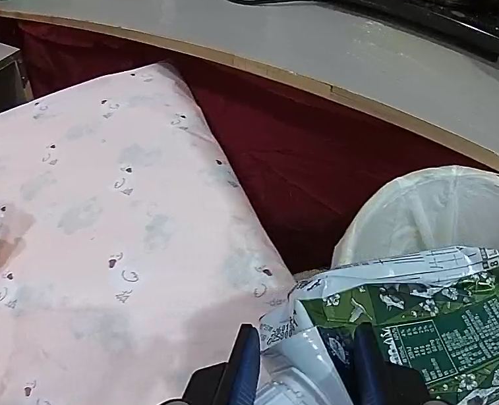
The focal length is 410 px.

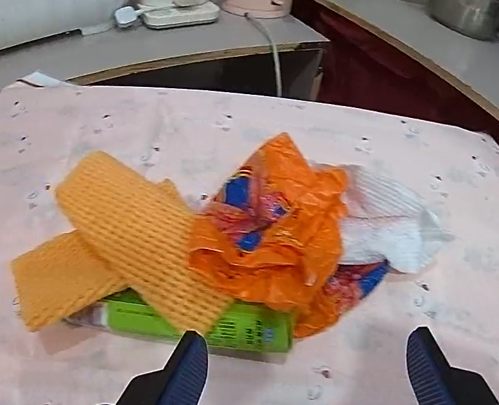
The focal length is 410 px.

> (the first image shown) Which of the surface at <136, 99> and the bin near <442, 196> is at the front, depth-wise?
bin near <442, 196>
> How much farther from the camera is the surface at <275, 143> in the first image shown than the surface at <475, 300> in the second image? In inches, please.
12.8
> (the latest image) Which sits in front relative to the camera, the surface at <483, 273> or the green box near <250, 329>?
green box near <250, 329>
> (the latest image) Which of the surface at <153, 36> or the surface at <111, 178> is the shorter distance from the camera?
surface at <111, 178>
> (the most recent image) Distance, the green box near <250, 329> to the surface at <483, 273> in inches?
8.4
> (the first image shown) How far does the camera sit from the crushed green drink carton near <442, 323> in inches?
5.4
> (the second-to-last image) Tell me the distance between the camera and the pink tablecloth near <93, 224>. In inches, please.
11.4
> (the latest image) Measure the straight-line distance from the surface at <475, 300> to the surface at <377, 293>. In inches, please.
3.4
